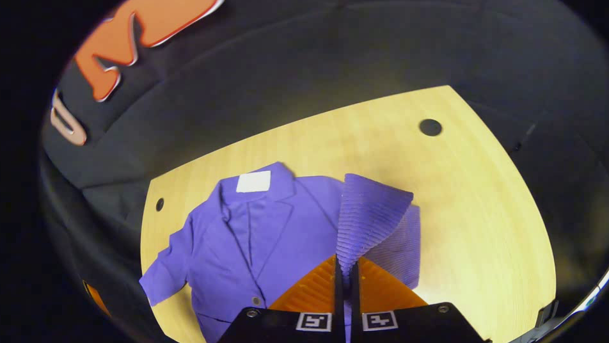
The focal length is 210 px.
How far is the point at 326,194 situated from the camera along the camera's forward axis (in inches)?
14.72

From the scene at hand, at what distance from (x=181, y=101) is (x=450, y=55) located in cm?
57.8

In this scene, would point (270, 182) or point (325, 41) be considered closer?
point (325, 41)

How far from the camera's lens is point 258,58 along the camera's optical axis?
0.30 meters

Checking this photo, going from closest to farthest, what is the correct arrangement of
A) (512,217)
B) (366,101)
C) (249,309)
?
(249,309), (512,217), (366,101)

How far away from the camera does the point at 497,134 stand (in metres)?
0.49

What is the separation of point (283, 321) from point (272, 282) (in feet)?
0.96

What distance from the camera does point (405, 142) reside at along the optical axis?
0.38 metres

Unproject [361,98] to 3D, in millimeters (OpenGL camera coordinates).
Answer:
(132, 202, -459)

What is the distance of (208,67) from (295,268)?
0.41 metres

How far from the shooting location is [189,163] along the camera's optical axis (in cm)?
60.8

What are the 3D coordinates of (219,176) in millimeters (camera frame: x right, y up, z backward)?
(-231, -16, -520)

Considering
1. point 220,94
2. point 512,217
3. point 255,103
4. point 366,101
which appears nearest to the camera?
point 512,217

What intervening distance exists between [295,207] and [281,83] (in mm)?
272

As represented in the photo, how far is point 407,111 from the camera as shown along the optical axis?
420 millimetres

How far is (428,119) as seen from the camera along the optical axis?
38.8 centimetres

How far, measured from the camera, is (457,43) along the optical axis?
0.25 meters

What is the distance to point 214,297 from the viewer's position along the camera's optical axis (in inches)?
12.84

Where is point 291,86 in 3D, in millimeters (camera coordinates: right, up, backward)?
(-32, 194, -383)

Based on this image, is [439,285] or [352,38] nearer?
[439,285]

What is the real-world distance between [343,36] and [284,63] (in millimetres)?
115

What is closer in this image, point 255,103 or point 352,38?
point 352,38

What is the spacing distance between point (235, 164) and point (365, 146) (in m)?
0.33
